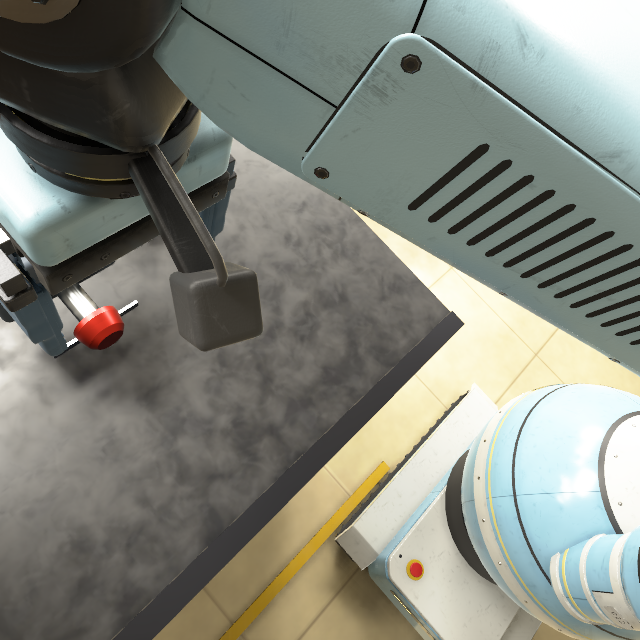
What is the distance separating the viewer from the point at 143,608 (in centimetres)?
56.5

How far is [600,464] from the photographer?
0.929 metres

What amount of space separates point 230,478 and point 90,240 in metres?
0.501

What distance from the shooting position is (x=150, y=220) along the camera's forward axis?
0.734ft

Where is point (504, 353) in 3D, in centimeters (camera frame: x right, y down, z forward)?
(67.6, 12.3, 186.3)

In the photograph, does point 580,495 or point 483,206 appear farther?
point 580,495

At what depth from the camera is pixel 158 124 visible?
0.153 m

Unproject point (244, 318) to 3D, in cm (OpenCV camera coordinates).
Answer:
(-2.5, 0.0, 16.7)

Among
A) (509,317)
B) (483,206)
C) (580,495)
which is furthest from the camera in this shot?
(509,317)

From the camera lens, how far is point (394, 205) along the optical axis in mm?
140

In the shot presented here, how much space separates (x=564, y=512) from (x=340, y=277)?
0.599 metres

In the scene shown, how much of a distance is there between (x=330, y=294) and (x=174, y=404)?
28.6 centimetres

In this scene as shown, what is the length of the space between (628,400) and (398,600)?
0.735 metres

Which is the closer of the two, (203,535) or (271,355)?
(203,535)

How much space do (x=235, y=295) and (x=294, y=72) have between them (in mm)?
73

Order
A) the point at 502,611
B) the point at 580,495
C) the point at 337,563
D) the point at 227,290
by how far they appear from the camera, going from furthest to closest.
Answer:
1. the point at 337,563
2. the point at 502,611
3. the point at 580,495
4. the point at 227,290

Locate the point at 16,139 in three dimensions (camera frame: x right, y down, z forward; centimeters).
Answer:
(-9.7, -5.8, 16.2)

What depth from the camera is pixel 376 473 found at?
5.051ft

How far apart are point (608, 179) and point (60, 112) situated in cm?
14.6

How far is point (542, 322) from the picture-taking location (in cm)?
197.2

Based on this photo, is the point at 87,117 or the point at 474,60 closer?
the point at 474,60

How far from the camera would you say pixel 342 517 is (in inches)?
57.49

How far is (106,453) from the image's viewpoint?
24.26 inches
